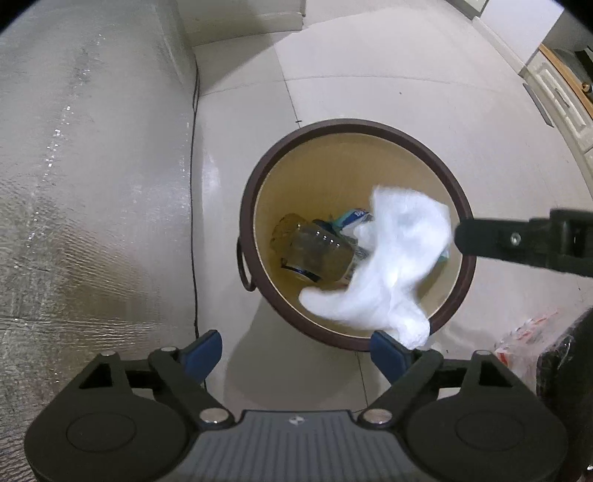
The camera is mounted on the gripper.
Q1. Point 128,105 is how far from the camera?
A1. I'd say 252 millimetres.

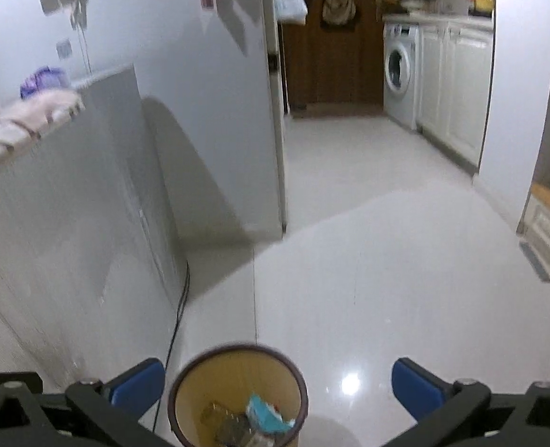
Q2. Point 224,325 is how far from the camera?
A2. I'd say 1025 millimetres.

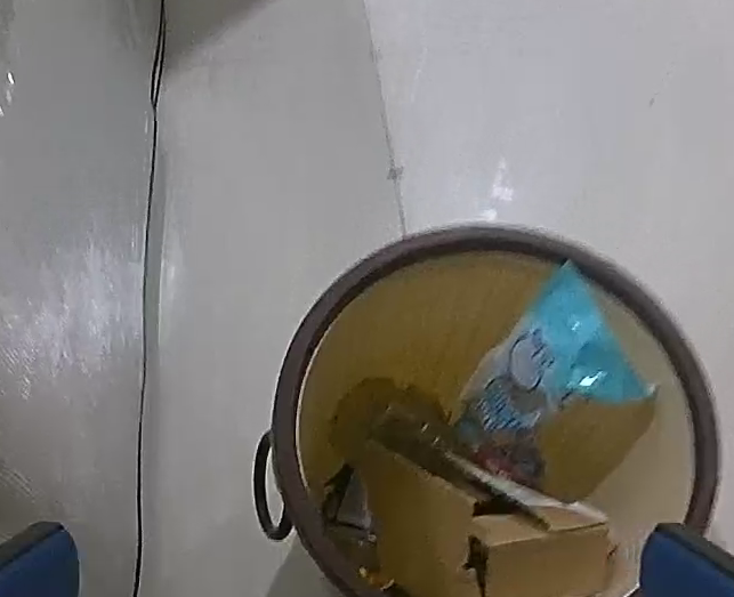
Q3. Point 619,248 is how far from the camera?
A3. I'd say 815 millimetres.

